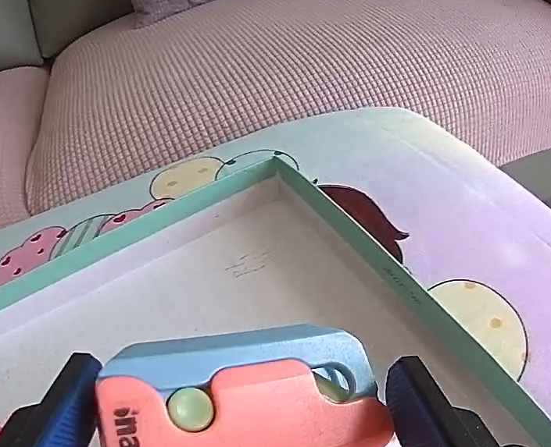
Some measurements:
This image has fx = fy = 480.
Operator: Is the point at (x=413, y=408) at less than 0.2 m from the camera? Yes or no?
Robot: yes
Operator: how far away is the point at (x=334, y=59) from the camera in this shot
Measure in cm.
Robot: about 47.7 cm
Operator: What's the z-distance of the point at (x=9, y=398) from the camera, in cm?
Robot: about 21.5 cm
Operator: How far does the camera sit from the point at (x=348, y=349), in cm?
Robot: about 11.4 cm
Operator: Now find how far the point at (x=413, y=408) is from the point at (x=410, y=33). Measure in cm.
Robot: about 50.9 cm
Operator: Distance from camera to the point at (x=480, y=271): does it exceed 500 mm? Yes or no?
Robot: no
